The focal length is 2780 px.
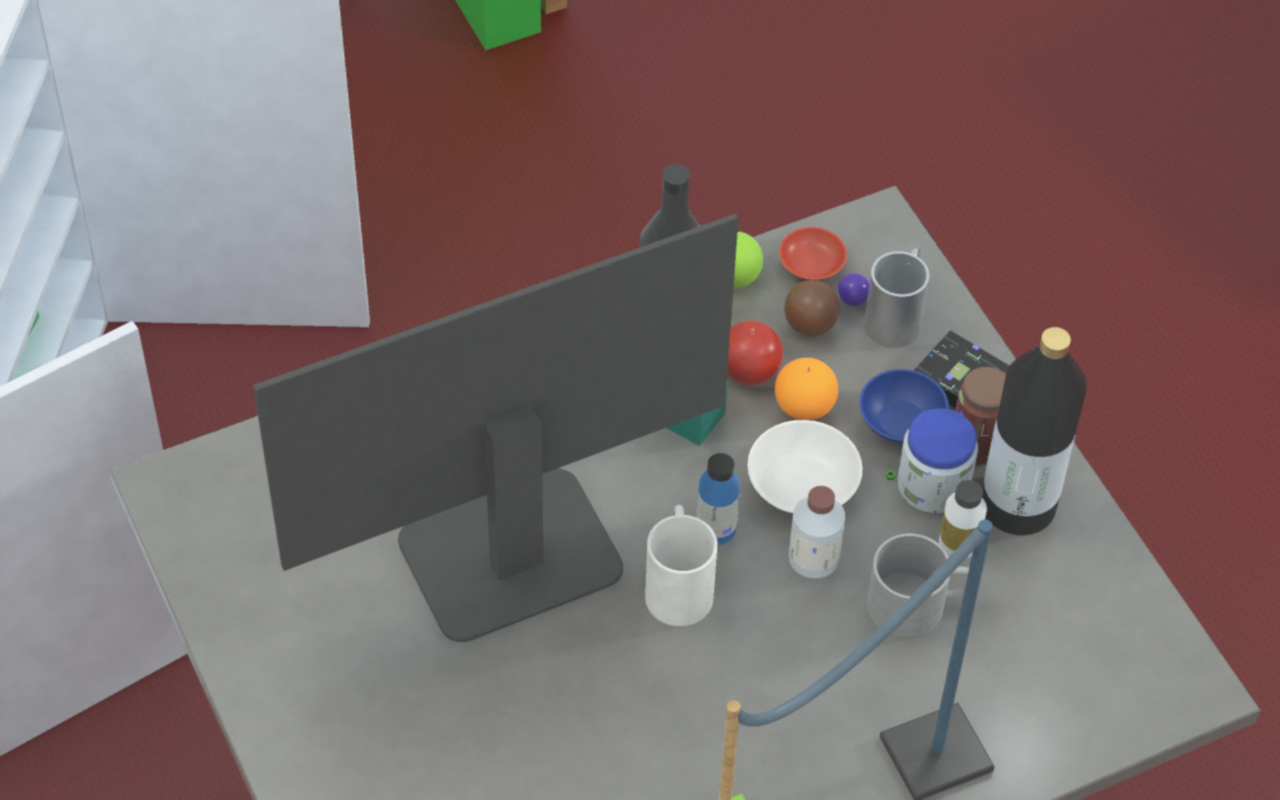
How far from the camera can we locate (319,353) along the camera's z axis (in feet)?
13.388

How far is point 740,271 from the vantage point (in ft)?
10.918

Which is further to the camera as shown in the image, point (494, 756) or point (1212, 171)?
point (1212, 171)

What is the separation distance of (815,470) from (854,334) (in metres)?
0.209

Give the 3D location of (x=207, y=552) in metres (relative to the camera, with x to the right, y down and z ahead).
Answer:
(-0.487, 0.172, 3.133)

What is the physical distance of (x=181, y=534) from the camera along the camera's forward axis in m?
3.146

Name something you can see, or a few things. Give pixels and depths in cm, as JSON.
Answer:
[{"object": "bowl", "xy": [813, 253], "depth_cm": 340.2}, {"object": "mug", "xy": [680, 569], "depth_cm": 312.6}]

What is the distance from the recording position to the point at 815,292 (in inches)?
129.35

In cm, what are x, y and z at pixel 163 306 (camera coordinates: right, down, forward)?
(-69.8, -13.7, 407.4)

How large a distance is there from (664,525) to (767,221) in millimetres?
1279

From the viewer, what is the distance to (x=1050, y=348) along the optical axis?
2.935m

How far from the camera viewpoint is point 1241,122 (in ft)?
14.385

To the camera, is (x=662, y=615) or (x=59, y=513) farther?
(x=59, y=513)

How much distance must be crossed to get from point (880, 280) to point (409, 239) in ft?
3.626

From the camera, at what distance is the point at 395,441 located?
2.859 meters

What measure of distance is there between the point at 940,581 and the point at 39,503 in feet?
3.964

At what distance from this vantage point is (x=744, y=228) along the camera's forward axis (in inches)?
166.81

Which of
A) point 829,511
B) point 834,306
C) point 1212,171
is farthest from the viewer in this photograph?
point 1212,171
